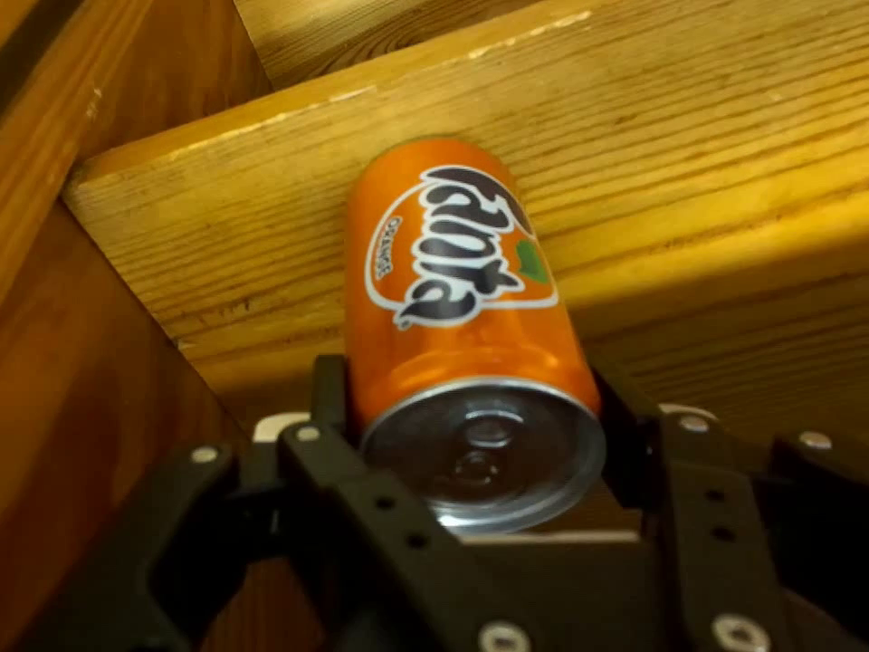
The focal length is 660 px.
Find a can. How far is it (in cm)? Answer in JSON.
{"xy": [472, 381], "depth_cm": 13.3}
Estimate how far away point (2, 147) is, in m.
0.165
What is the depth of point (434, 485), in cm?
15.0
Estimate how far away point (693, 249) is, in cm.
23.5
